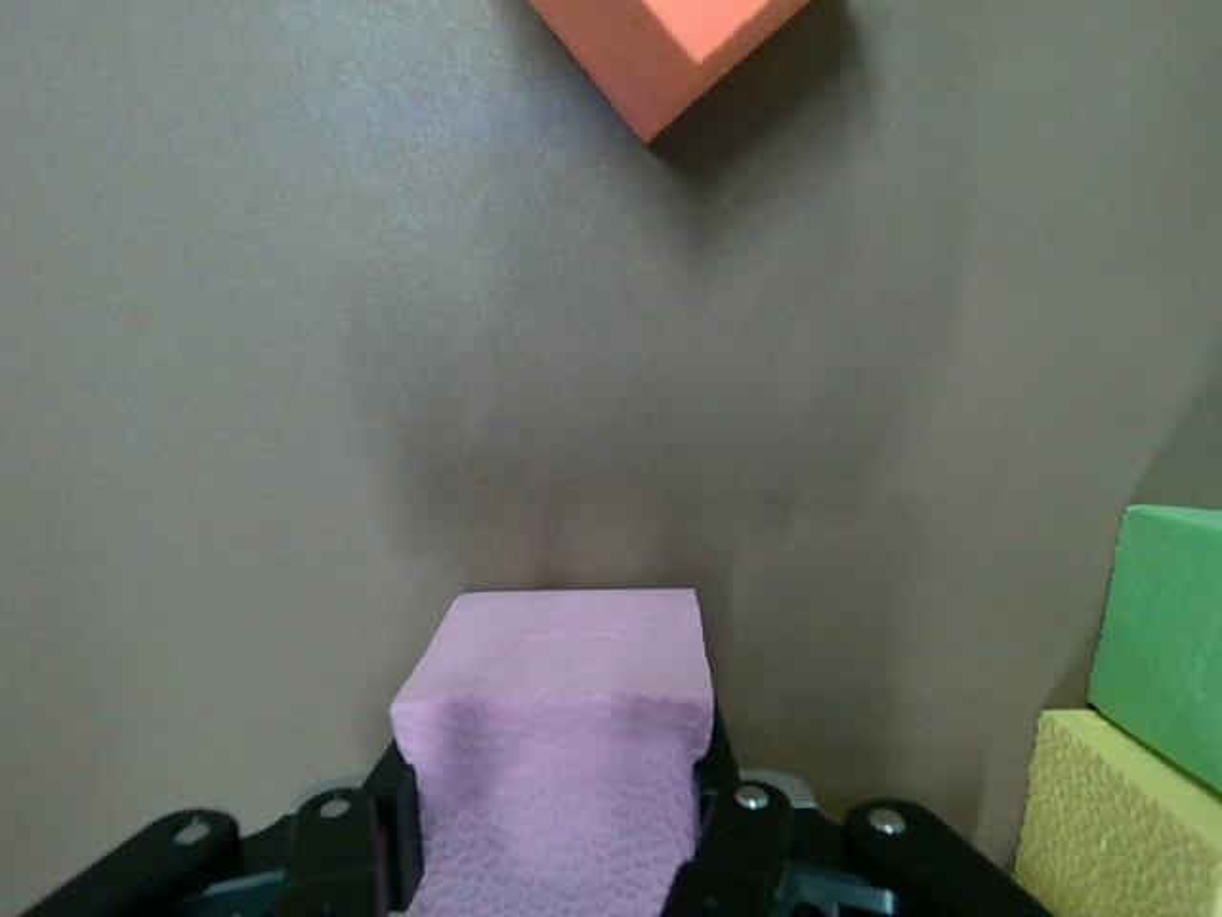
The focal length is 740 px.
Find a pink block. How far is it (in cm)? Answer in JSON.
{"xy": [554, 711], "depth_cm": 12.3}
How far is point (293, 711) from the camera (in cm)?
19.2
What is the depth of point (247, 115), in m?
0.165
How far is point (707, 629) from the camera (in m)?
0.197
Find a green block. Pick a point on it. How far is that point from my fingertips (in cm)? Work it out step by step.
Where the fingertips would meet: at (566, 730), depth ≈ 16.4 cm
Green block: at (1156, 677), depth ≈ 18.8 cm
Ahead = object depth - fingertip depth = 18.8 - 16.4 = 2.4 cm
Right of the fingertips ≈ 15.0 cm
Down from the fingertips ≈ -0.4 cm
Straight-line distance = sqrt(ahead^2 + right^2 + down^2) = sqrt(2.4^2 + 15.0^2 + (-0.4)^2) = 15.2 cm
